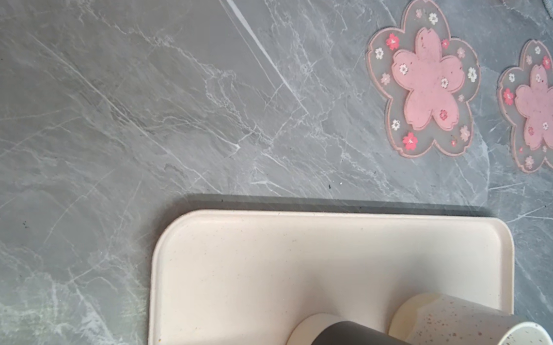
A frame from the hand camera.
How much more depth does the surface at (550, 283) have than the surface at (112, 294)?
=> about 213 mm
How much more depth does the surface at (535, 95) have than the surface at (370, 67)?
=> about 109 mm
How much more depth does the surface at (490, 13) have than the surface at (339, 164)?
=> about 104 mm
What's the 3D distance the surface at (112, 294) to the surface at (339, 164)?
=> about 204 mm
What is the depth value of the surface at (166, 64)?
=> about 235 mm
